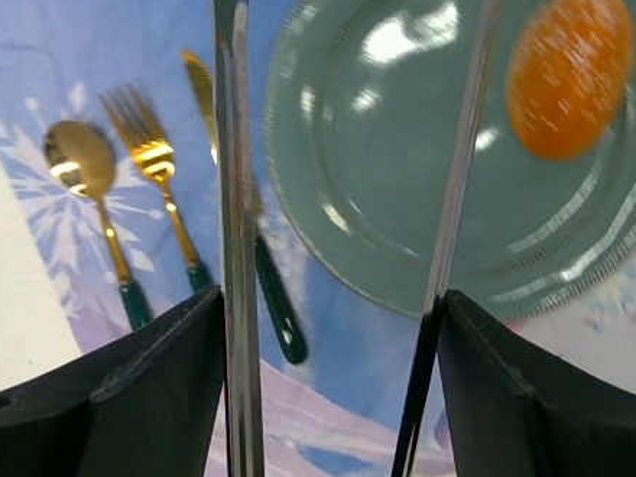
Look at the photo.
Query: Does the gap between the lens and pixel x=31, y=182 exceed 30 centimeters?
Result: yes
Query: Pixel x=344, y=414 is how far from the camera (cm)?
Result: roughly 35.2 centimeters
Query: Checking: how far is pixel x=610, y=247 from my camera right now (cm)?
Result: roughly 29.5 centimeters
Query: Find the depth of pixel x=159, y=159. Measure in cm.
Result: roughly 33.9 centimeters
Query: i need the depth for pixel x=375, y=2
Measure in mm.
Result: roughly 296 millimeters
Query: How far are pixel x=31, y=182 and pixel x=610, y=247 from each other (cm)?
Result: roughly 34.2 centimeters
